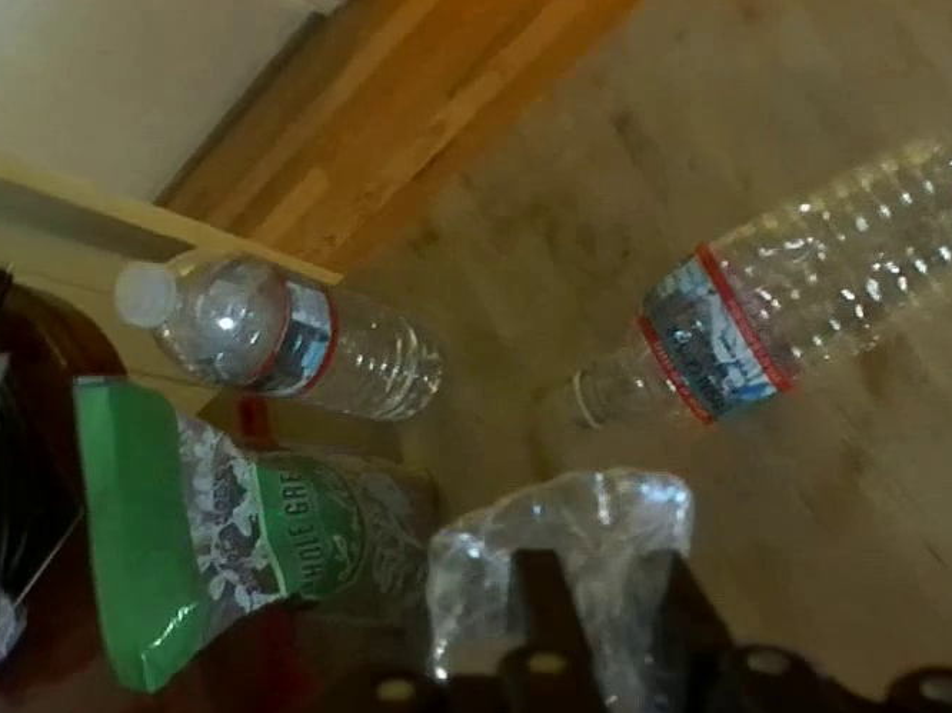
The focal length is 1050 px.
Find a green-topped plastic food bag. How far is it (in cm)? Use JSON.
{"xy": [230, 527], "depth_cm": 46.4}
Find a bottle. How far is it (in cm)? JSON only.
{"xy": [275, 335], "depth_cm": 48.4}
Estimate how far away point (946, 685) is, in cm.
12.1
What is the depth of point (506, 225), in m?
0.575
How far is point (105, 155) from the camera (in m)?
2.008
